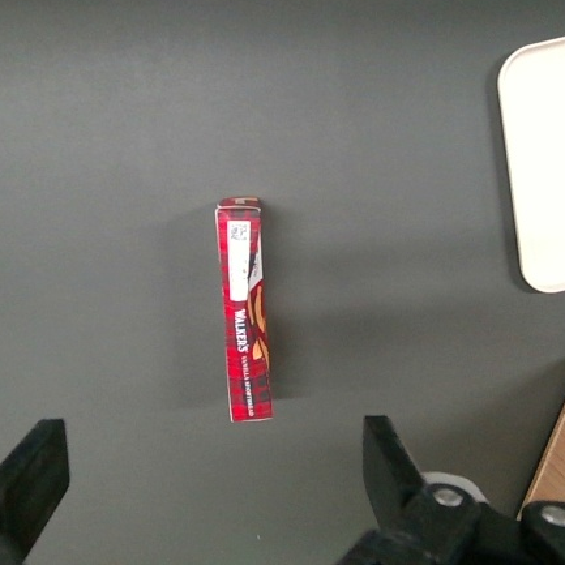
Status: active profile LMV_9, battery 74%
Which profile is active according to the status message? LMV_9
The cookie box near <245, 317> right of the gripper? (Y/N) Y
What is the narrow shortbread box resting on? A plain grey surface.
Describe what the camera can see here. A narrow tartan Walker's shortbread box sits on a plain grey surface. A pale, rounded-corner object is partly visible at the right edge, with a bit of something wood-coloured below it. Black gripper parts show at the bottom left and bottom right.
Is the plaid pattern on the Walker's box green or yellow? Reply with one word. Red.
